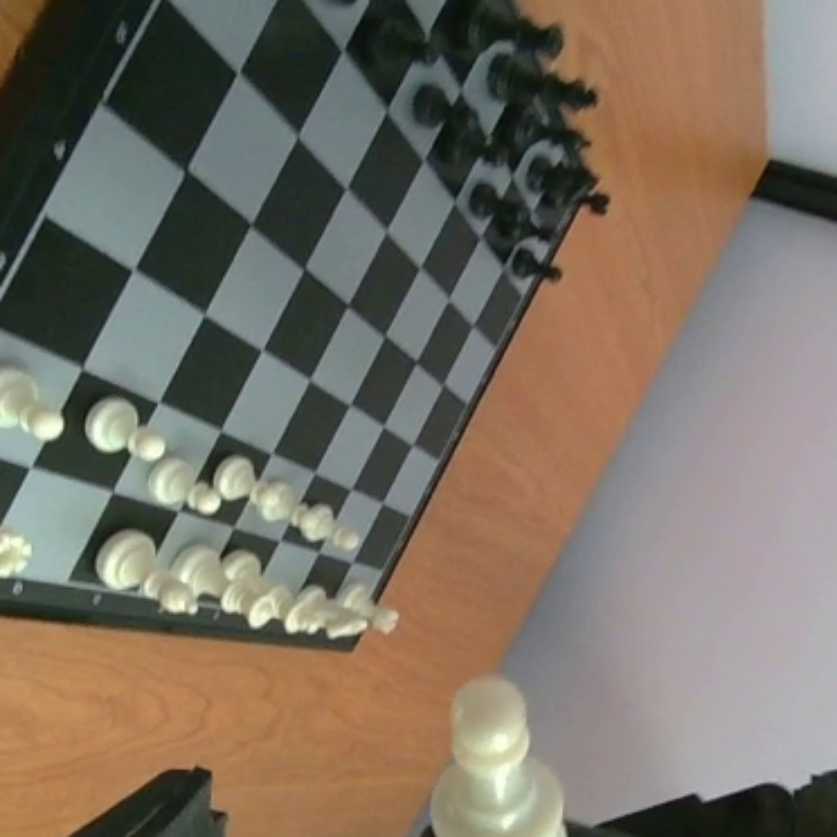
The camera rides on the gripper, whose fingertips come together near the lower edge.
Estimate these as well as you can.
The camera sees the board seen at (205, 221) at a depth of 264 mm.
Relative to my fingers, the board is on my left.
The up/down move of the end effector in its own frame that lines it up with the board is 38 mm up.
